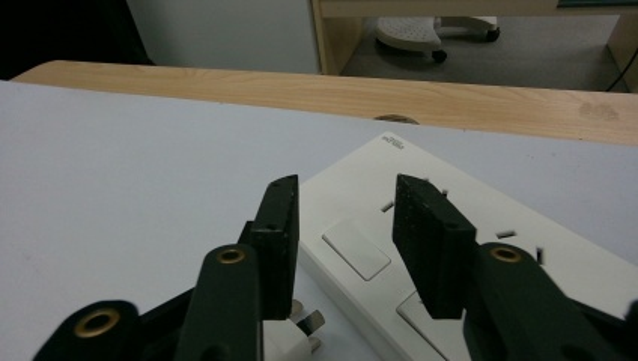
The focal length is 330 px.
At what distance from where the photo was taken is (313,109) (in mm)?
306

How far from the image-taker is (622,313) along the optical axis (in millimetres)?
106

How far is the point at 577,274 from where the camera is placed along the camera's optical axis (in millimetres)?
118

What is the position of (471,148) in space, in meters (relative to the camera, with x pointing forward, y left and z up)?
(0.208, -0.098, 0.020)

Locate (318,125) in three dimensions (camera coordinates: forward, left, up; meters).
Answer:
(0.247, 0.000, 0.041)

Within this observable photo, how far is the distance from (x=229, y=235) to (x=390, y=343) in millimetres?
106

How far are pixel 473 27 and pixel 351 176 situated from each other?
1.893 meters

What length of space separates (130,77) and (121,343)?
17.63 inches

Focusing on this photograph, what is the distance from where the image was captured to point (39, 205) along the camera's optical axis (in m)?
0.224

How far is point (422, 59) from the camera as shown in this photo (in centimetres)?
162.7

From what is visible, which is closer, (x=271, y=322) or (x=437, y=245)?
(x=437, y=245)

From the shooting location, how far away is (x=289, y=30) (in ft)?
4.364

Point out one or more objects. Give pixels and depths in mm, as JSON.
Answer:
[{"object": "power strip", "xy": [506, 271], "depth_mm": 59}, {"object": "small white plug", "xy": [291, 336], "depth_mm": 105}]

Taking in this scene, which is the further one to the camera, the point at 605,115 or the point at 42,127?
the point at 42,127

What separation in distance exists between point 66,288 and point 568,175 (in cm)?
27.9

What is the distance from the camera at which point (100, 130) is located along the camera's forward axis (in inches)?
11.36

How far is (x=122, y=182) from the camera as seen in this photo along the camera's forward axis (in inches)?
9.04

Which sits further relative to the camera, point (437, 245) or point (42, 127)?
point (42, 127)
